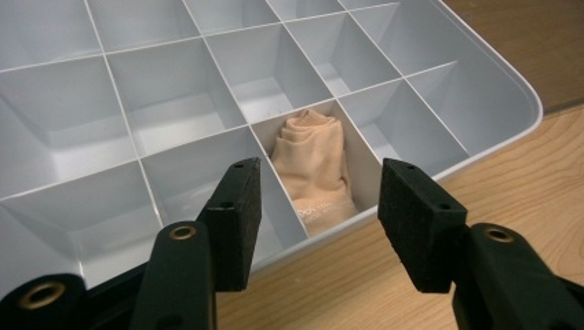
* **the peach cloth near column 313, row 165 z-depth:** 7.1 inches
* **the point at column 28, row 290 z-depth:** 2.1 inches
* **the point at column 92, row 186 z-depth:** 5.9 inches
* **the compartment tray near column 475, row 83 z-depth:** 9.0 inches
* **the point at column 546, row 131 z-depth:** 11.8 inches
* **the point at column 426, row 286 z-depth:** 2.9 inches
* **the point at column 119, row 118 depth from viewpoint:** 8.7 inches
